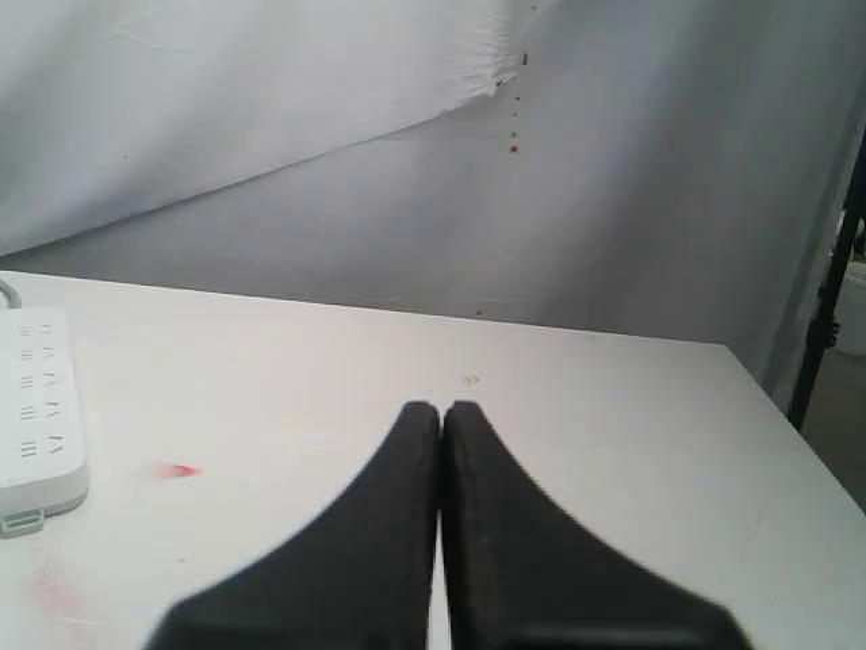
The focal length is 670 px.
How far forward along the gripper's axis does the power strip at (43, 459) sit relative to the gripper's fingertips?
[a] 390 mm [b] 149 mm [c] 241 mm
[c]
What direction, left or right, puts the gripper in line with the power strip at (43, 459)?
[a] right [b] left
[b]
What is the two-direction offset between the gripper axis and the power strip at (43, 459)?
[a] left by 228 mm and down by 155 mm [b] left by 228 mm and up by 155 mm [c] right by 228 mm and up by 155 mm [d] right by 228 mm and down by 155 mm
[a]
